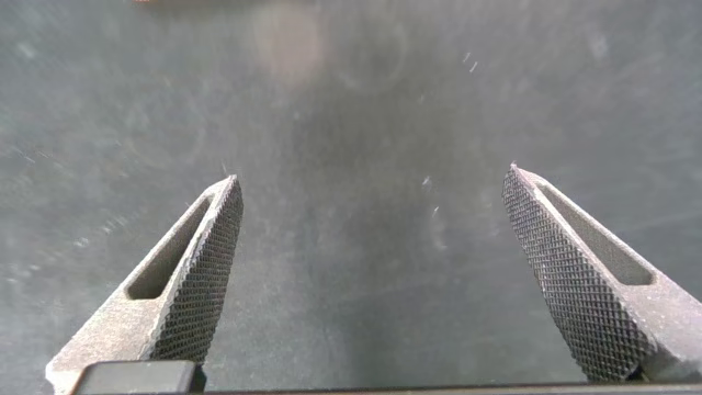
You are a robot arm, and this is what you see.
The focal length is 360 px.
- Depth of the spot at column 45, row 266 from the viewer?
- It's roughly 0.257 m from the lens.
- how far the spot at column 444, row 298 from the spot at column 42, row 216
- Roughly 0.313 m in a straight line.
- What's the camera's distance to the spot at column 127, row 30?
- Approximately 0.292 m.
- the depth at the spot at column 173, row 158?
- It's 0.279 m away.
